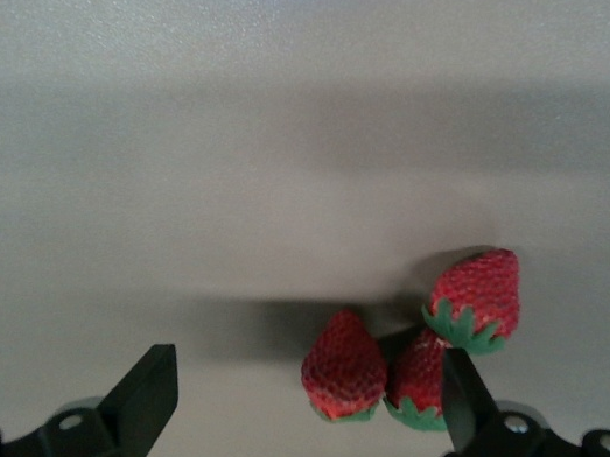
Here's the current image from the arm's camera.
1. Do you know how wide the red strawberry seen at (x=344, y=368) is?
3 cm
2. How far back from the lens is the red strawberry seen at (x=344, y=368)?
16 cm
